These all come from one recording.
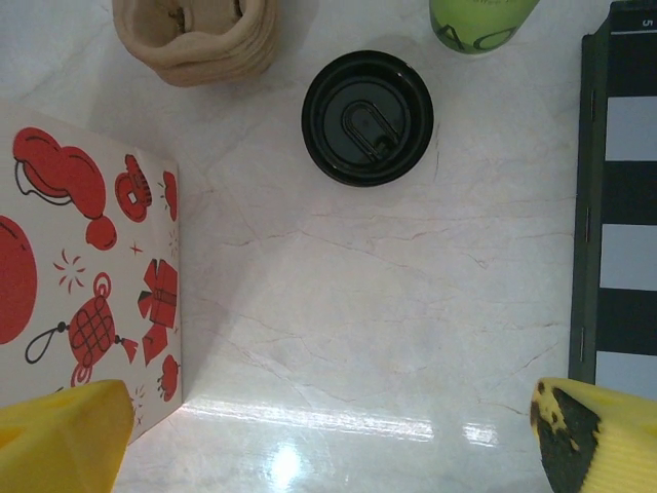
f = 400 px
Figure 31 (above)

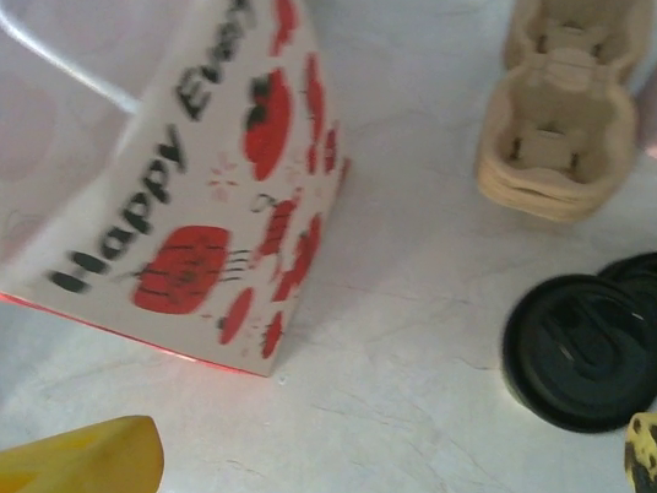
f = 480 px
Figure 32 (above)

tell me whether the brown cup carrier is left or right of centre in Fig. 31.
left
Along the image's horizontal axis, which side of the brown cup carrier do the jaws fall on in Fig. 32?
left
